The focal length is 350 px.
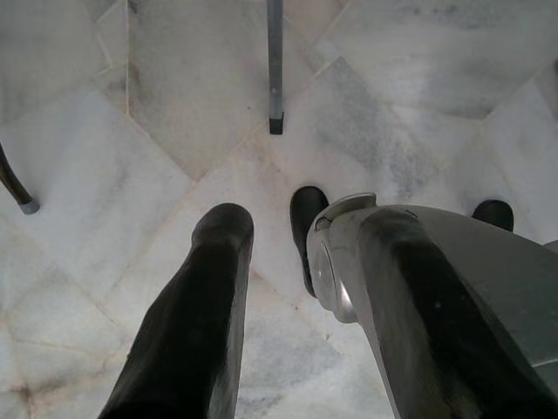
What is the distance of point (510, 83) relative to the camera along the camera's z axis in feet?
1.921

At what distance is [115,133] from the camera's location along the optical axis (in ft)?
1.945

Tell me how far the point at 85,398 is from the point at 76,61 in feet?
1.956

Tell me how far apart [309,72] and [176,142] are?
255mm

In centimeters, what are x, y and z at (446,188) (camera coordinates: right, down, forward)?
(28.9, -3.9, 59.6)

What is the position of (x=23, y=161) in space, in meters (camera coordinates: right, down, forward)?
(-0.445, -0.085, 0.596)

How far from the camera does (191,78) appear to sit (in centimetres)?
58.5

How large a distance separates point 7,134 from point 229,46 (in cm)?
41.5

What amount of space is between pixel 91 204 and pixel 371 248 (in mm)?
620

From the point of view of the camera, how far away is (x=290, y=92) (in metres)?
0.587

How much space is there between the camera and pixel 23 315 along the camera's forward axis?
0.613 m

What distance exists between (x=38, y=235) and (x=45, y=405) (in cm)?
31.0

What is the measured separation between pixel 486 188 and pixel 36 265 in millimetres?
803

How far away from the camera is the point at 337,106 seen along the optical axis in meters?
0.589

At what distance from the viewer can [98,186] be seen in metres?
0.598

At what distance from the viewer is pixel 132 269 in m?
0.606

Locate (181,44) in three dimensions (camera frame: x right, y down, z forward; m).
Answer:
(-0.165, -0.280, 0.582)

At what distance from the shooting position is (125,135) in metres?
0.593
